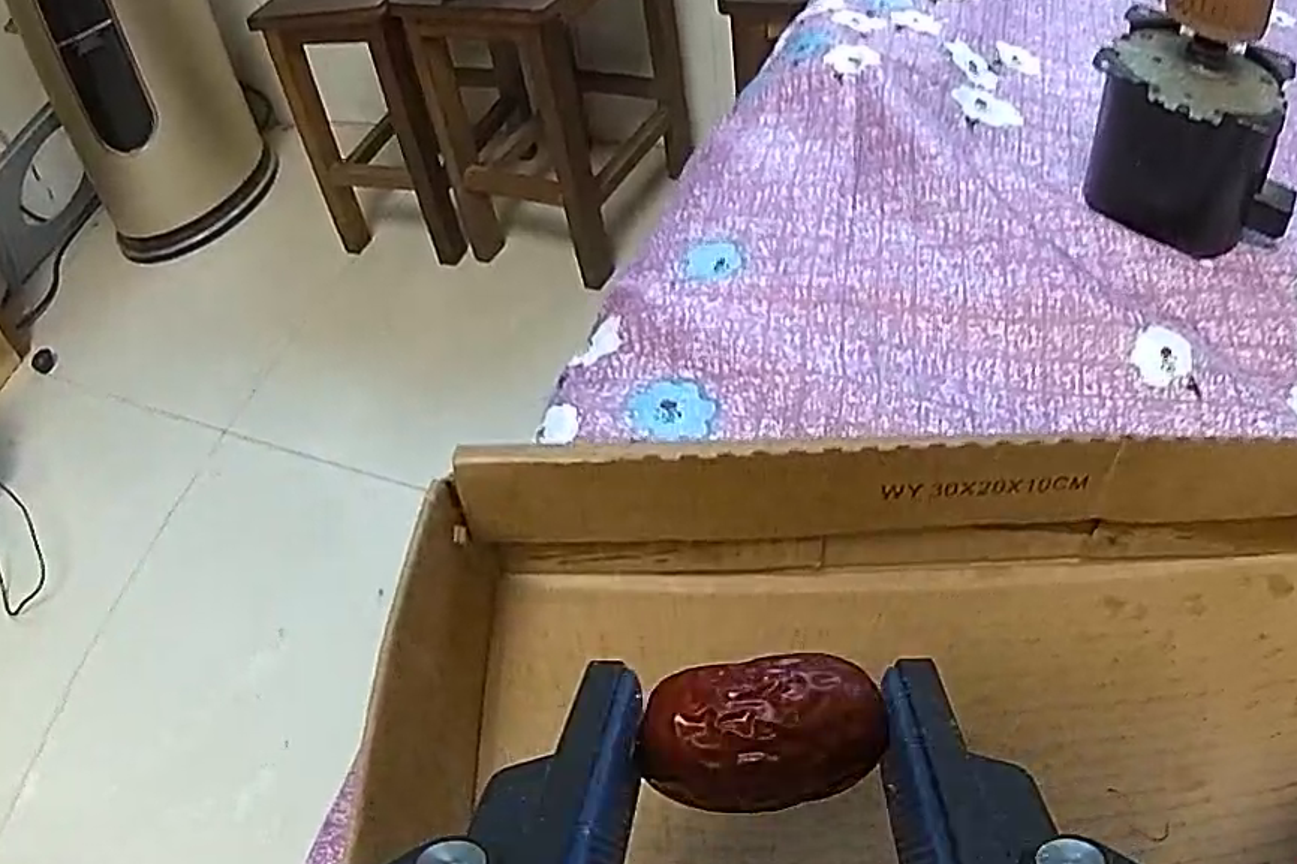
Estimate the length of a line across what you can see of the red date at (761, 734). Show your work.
True size: about 1.9 cm
Endpoints: (751, 659), (773, 810)
Size in the image = sqrt((773 - 751)^2 + (810 - 659)^2) = 153 px
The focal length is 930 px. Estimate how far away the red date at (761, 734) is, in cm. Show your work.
Distance from the camera = focal length * true size / size in the image = 930 * 1.9 / 153 = 11.5 cm
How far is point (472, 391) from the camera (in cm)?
126.9
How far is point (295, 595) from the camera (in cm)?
107.2
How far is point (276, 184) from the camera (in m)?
1.62
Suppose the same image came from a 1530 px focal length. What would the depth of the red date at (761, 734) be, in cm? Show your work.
Distance from the camera = focal length * true size / size in the image = 1530 * 1.9 / 153 = 19.0 cm
